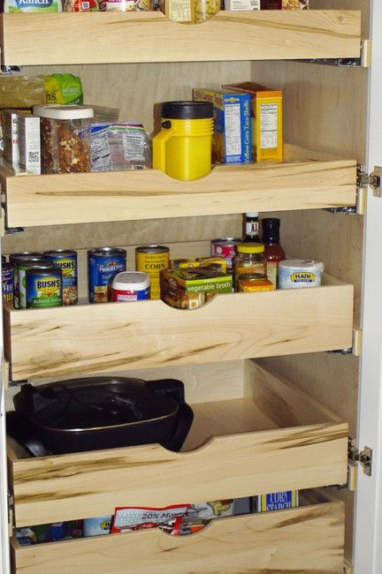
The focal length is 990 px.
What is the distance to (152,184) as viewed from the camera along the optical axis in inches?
67.9

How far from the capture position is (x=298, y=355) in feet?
7.17

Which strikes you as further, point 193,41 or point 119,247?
point 119,247

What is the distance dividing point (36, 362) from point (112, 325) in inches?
5.9

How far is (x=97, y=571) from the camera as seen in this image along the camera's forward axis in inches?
71.4

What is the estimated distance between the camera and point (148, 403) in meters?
1.96

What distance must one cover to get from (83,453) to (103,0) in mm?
803

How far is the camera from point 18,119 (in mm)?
1708

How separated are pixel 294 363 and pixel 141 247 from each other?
18.2 inches

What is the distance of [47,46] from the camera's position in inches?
63.0

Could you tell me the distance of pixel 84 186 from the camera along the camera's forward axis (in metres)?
1.68

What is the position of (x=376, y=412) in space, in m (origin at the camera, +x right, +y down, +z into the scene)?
(0.34, 0.23, 1.86)

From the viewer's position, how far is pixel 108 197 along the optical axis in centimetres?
170

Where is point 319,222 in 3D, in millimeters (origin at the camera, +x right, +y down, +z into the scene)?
(264, -134, 2042)

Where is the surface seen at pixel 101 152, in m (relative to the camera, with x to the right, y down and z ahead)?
(-0.16, -0.24, 1.77)

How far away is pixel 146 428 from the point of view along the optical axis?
187 cm

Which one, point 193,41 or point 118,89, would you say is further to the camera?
point 118,89

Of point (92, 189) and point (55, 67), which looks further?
point (55, 67)

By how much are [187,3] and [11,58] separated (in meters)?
0.33

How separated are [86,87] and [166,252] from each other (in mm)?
423

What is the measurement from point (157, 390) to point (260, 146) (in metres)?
0.55
